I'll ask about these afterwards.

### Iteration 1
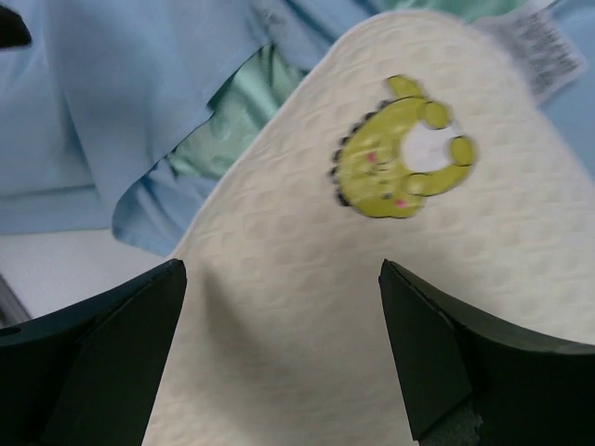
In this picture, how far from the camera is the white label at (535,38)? 22.8 centimeters.

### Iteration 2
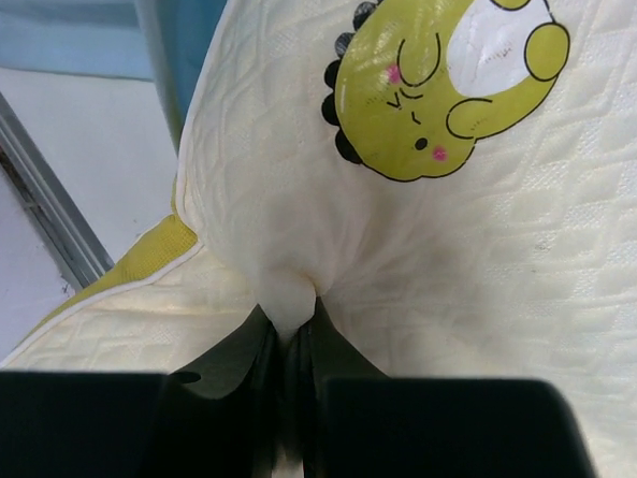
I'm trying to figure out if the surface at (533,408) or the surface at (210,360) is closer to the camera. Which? The surface at (533,408).
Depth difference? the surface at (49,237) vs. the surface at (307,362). 22.2 centimeters.
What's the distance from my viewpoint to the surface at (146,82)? 26.5 centimeters.
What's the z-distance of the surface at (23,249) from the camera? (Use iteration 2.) 31.5 centimeters.
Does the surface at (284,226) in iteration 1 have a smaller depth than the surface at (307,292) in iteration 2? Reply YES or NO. NO.

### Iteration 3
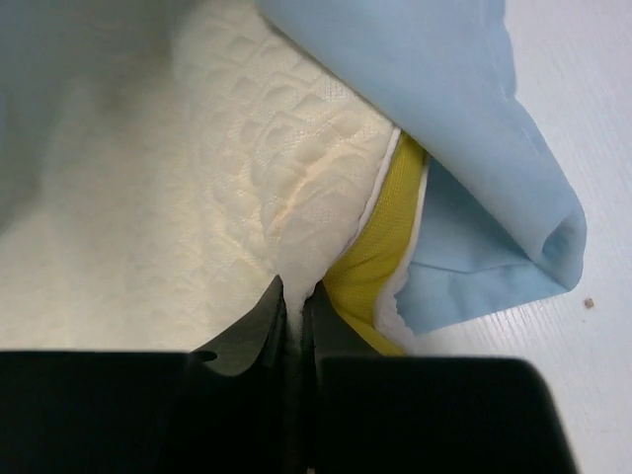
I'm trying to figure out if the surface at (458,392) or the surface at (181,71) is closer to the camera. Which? The surface at (458,392).
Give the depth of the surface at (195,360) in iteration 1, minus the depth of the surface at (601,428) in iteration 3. -4.5 centimeters.

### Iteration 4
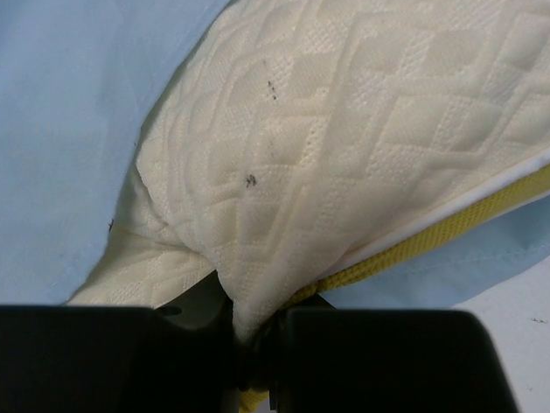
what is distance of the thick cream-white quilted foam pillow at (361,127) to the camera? 7.8 centimeters.
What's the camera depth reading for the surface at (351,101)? 8.1 centimeters.

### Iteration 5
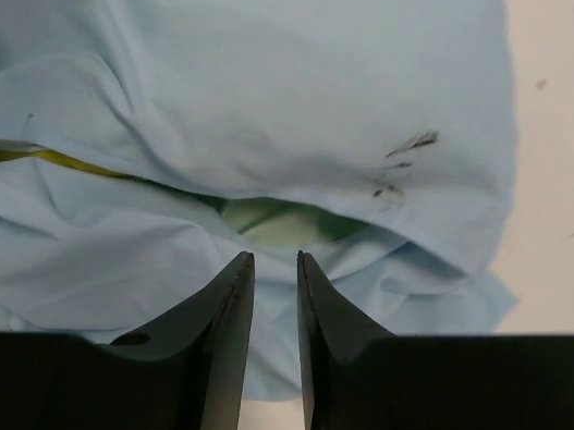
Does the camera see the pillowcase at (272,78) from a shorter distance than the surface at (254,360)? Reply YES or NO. YES.
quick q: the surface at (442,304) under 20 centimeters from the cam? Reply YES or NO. NO.
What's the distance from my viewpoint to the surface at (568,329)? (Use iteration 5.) 32.4 centimeters.
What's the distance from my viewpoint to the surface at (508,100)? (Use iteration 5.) 27.6 centimeters.

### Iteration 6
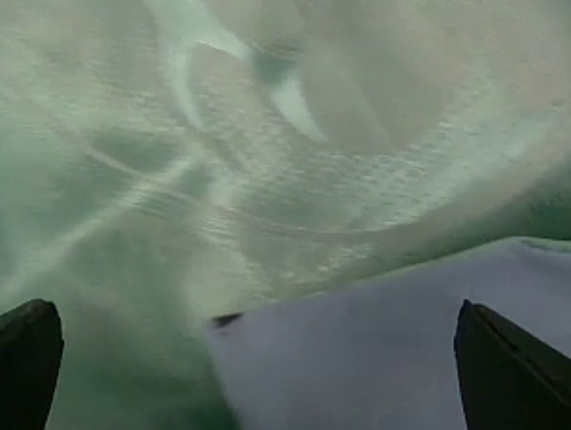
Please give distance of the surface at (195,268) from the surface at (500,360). 8.7 centimeters.
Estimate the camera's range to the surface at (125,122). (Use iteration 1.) 27.9 centimeters.
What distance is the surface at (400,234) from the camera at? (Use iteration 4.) 8.1 centimeters.
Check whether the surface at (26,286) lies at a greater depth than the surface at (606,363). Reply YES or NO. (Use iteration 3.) YES.
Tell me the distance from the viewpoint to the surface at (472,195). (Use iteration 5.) 26.4 centimeters.
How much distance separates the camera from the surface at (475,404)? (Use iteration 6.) 13.7 centimeters.
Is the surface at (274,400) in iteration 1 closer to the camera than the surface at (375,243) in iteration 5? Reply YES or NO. YES.
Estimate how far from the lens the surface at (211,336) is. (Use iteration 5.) 8.8 centimeters.
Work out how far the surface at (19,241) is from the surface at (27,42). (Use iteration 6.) 5.1 centimeters.
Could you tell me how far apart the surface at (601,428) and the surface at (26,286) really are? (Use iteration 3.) 38.5 centimeters.
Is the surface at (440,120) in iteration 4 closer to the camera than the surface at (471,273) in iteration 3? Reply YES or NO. YES.
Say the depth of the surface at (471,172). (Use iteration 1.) 14.9 centimeters.
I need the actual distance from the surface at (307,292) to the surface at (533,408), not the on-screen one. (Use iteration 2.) 8.6 centimeters.
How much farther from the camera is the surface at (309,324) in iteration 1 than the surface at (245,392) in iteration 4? 7.8 centimeters.
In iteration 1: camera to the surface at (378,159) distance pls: 15.4 centimeters.
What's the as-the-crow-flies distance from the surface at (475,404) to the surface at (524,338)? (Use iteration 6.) 2.0 centimeters.
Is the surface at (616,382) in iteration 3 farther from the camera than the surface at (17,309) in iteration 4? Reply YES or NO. YES.
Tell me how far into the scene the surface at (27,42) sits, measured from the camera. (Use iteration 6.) 19.5 centimeters.
